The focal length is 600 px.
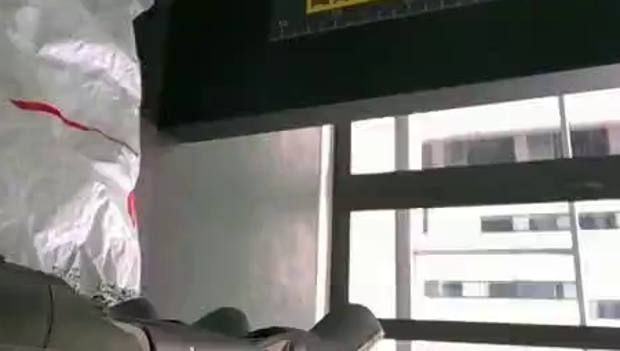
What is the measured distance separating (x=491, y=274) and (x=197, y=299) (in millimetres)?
2112

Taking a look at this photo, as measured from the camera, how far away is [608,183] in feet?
7.294

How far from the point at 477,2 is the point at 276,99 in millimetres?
131

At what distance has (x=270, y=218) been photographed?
0.633m

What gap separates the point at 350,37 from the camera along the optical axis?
0.371 m

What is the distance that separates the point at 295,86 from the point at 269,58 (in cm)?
2.9

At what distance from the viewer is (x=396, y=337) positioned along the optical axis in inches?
95.77

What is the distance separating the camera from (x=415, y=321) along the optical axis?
2.422m

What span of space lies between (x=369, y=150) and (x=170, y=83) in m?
2.326

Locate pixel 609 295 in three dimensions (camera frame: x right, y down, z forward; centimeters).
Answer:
(104.5, 42.1, 225.7)

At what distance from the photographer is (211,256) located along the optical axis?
1.656 feet

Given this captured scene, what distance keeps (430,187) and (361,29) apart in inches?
83.70

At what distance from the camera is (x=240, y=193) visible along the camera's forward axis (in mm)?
564

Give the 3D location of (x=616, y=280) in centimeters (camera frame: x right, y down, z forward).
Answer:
(107.4, 36.9, 226.9)

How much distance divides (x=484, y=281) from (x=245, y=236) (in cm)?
201.8

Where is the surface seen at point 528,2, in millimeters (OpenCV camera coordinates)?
(116, -94, 333)

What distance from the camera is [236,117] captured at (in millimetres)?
394

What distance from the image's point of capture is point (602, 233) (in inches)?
91.91
